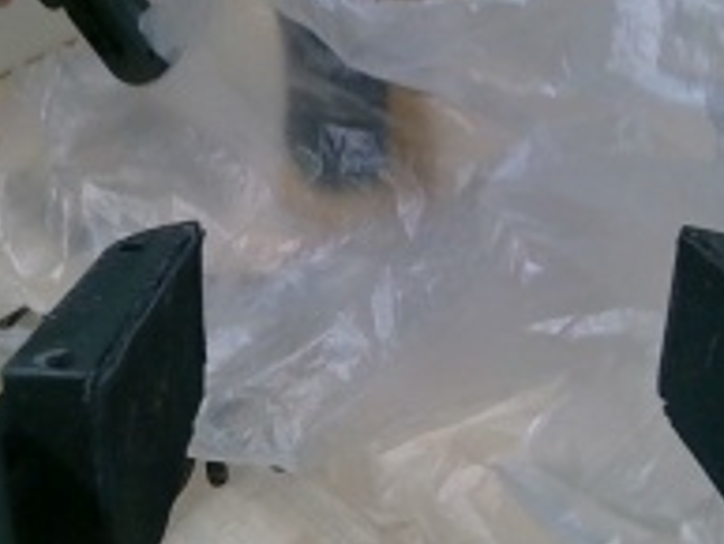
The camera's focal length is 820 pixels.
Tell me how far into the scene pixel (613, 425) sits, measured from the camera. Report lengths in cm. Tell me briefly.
In camera coordinates, pixel (613, 425) has a depth of 24.4 centimetres.
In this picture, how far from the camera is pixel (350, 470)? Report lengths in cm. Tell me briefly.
Along the camera's viewing axis, pixel (350, 470) is 24.3 centimetres out.
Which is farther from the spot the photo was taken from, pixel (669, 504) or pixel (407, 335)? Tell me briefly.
Of pixel (669, 504) and pixel (407, 335), the one farther from the camera is pixel (407, 335).
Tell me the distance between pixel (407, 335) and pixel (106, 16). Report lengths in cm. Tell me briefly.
Pixel (407, 335) and pixel (106, 16) sit about 15.8 centimetres from each other.
